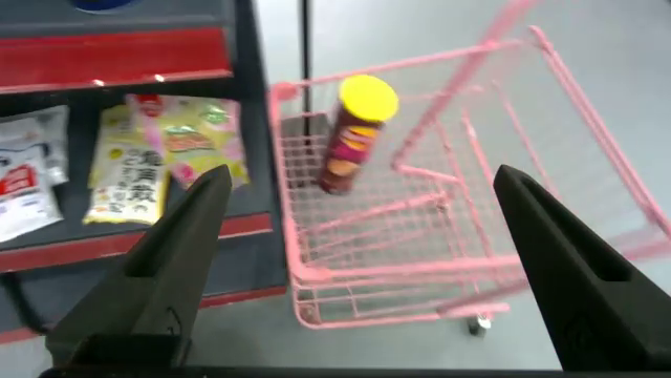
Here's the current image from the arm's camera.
How far into the scene is the spot at (339, 35), counting from the camera, in inches? Return JSON. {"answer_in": 63.0}
Which is the far one, the spot at (258, 224) or the spot at (355, 228)? Return JSON. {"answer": "spot at (355, 228)"}
Let me know the depth of the spot at (242, 37). Answer in inches. Return JSON. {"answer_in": 26.5}
